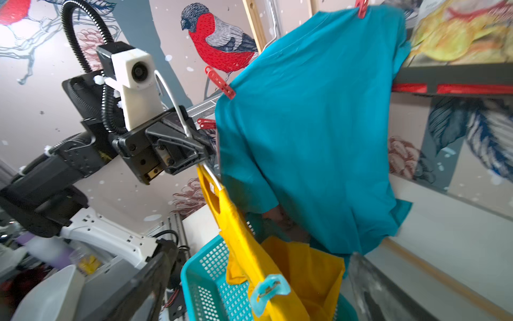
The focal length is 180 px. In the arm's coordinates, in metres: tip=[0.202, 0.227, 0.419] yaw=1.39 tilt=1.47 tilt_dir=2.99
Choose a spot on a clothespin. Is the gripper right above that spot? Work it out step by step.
Clothespin: at (220, 84)
Going straight down, the gripper lands: below the image
Offset right in the image ≈ -0.045 m
Offset up in the image ≈ 0.228 m
Image right, in the arm's axes = (cos(yaw), sin(yaw)) = (cos(1.39), sin(1.39)) = (0.180, 0.984)
Image up, in the arm's axes = (-sin(yaw), cos(yaw)) = (-0.984, 0.180)
Move = offset right · image right + offset up · image up = -0.045 · (0.180, 0.984) + 0.228 · (-0.984, 0.180) = (-0.232, -0.003) m
Target = tip + move = (0.202, 0.227) + (-0.232, -0.003) = (-0.030, 0.224) m
Length of the move = √((-0.232)² + (-0.003)²) = 0.232 m
Lined up (within 0.02 m)? 0.232 ≥ 0.02, so no
